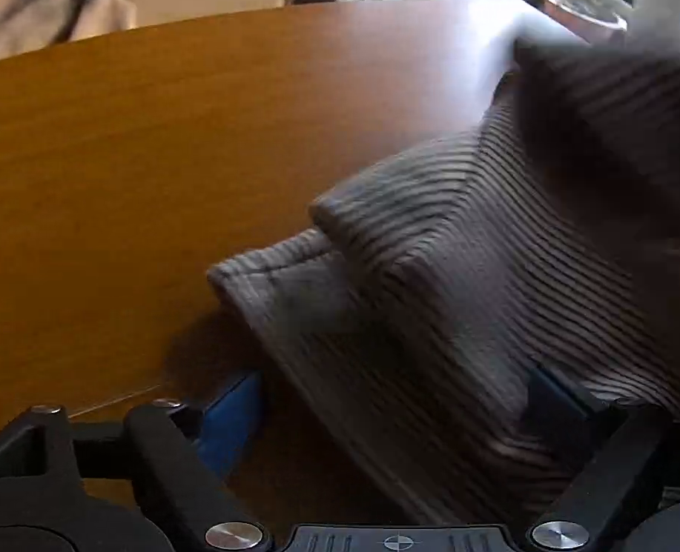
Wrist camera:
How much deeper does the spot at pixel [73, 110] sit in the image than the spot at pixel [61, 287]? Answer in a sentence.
Along the optical axis, the spot at pixel [73, 110] is offset behind the spot at pixel [61, 287] by 7.2 centimeters.
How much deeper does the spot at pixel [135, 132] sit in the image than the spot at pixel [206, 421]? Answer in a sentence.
Along the optical axis, the spot at pixel [135, 132] is offset behind the spot at pixel [206, 421] by 13.4 centimeters.
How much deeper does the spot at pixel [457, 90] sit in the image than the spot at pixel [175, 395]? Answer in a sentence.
Along the optical axis, the spot at pixel [457, 90] is offset behind the spot at pixel [175, 395] by 15.0 centimeters.
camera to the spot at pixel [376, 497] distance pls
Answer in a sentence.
From the lens, the spot at pixel [376, 497] is about 13.8 centimeters away.
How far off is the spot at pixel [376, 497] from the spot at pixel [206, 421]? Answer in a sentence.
The Euclidean distance from the spot at pixel [206, 421] to the spot at pixel [376, 497] measures 5.4 centimeters.
